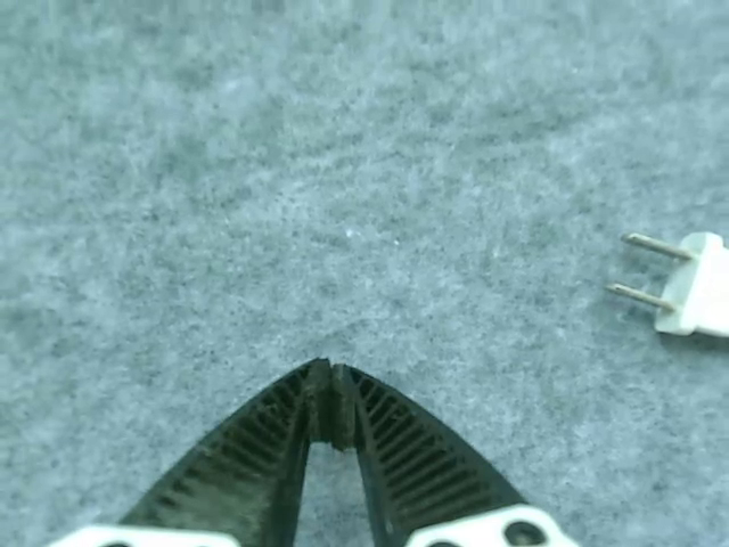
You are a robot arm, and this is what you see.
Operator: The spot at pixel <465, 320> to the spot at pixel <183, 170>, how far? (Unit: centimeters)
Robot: about 8.3 cm
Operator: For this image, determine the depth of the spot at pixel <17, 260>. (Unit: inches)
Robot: about 5.4 in
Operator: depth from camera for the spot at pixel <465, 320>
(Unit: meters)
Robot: about 0.130 m
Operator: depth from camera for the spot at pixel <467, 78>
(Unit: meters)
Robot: about 0.130 m
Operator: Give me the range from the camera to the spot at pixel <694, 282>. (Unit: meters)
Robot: about 0.115 m
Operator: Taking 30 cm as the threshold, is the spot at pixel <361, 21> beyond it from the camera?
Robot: no
